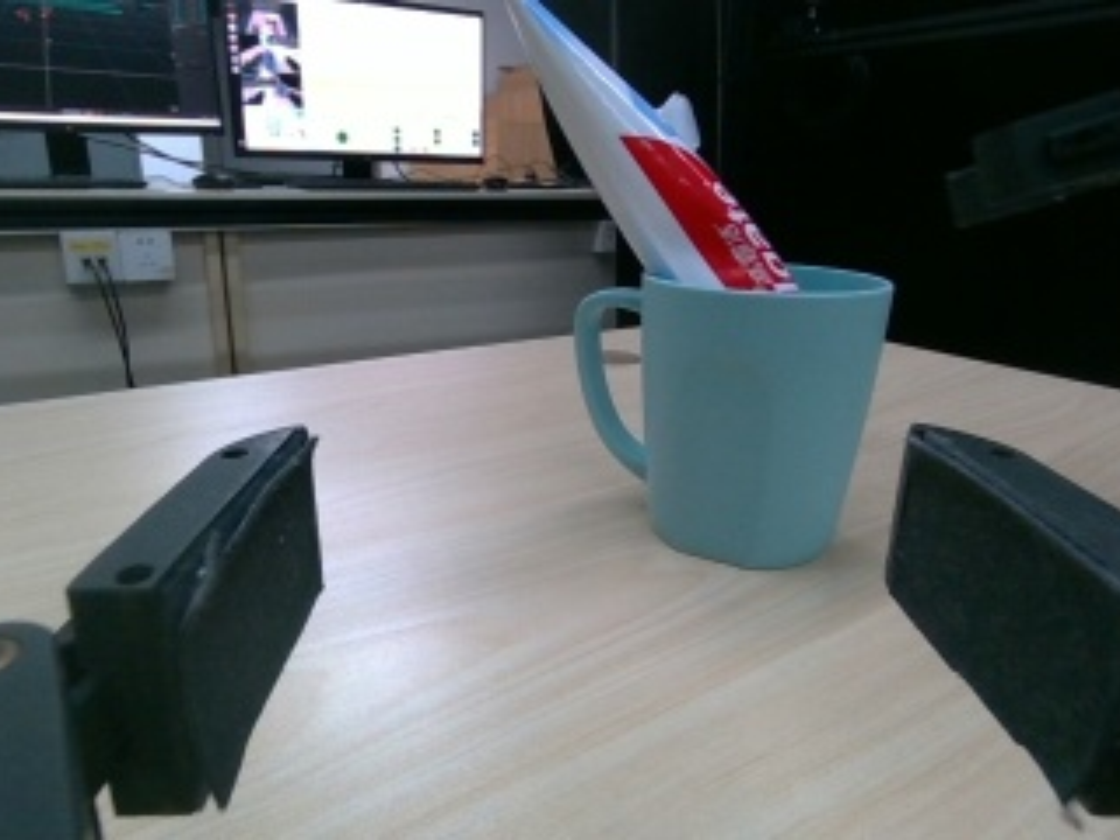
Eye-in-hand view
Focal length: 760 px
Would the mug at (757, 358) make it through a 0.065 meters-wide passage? no
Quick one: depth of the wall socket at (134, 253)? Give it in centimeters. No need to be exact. ~129 centimeters
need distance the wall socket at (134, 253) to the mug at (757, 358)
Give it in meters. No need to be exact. ~1.31 meters
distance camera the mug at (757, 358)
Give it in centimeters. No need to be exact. ~25 centimeters
